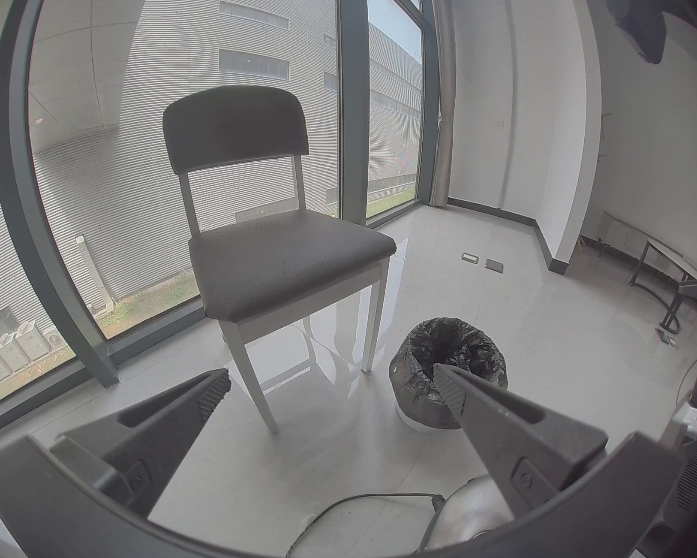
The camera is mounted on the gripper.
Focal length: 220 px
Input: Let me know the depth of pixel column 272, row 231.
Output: That's 46.6 cm.
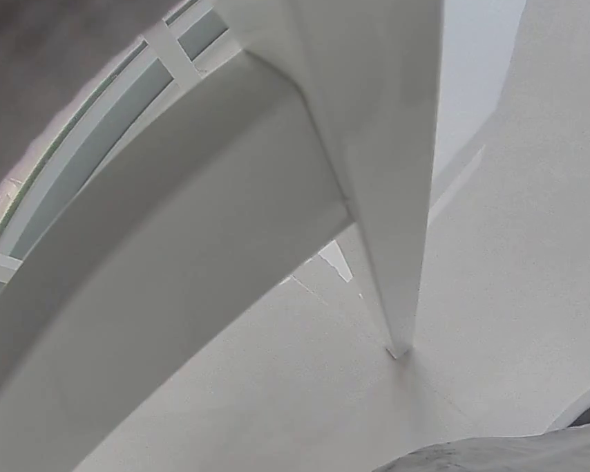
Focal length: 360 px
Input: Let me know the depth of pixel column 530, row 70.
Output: That's 50.2 cm.
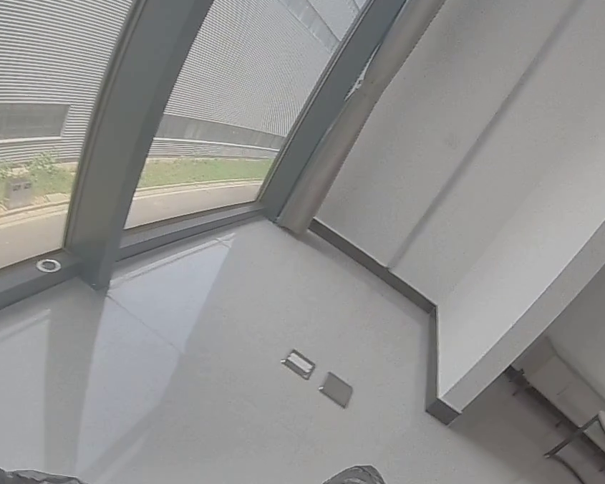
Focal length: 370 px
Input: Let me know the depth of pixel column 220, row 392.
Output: That's 98.5 cm.
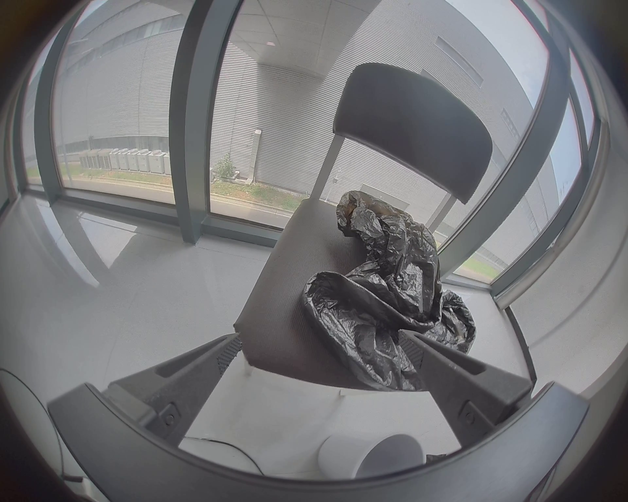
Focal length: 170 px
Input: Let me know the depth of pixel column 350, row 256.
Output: That's 27.9 cm.
